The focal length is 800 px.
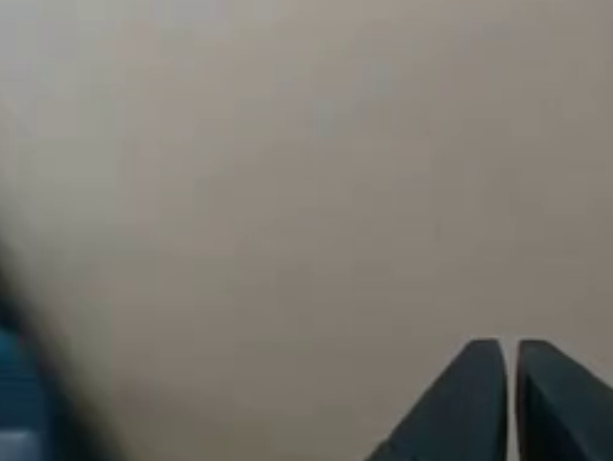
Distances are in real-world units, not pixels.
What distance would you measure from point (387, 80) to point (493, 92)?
0.03 metres

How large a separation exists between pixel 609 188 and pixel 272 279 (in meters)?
0.09

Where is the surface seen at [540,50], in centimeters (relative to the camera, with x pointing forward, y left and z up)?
(18.0, -5.4, 4.2)

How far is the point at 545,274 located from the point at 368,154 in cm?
5.1

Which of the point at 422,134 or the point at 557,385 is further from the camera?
the point at 422,134

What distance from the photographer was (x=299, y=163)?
0.655ft

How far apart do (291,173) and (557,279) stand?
70 millimetres

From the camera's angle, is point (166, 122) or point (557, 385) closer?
point (557, 385)

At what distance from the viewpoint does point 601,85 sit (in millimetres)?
175

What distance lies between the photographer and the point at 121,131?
0.21 m

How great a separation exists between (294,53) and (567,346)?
9.7cm

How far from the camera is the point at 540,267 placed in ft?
0.60

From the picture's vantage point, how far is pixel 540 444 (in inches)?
3.28

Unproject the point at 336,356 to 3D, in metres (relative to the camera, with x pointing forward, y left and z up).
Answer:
(0.198, -0.008, -0.031)

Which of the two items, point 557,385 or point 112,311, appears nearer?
point 557,385

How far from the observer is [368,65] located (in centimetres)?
19.3

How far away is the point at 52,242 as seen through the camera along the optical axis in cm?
22.1

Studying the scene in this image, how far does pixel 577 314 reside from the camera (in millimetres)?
179

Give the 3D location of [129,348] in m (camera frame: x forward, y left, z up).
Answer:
(0.215, 0.044, -0.031)

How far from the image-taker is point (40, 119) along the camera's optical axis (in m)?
0.22

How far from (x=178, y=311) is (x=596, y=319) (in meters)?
0.10
